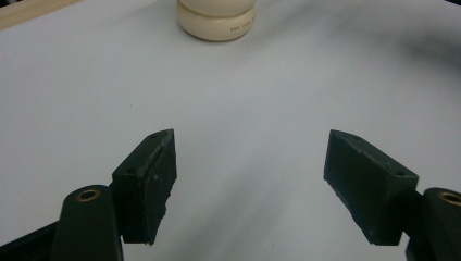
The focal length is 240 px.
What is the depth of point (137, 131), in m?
0.216
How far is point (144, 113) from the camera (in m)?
0.227
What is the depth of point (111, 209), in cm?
6.2
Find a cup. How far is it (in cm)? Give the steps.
Location: (216, 19)
Edges: (177, 20), (253, 20)
Apparent size = 253 − 177 = 76 px
True size ≈ 9.4 cm
Distance = focal length × true size ÷ apparent size = 240 × 9.4 ÷ 76 = 29.7 cm
